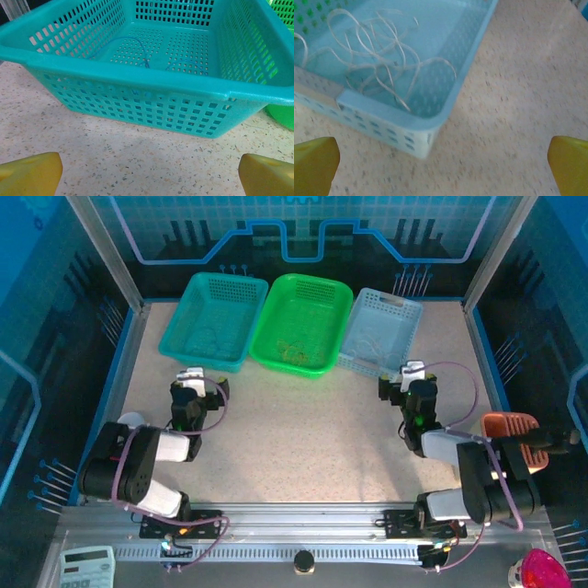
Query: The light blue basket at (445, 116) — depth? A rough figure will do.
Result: around 0.12 metres
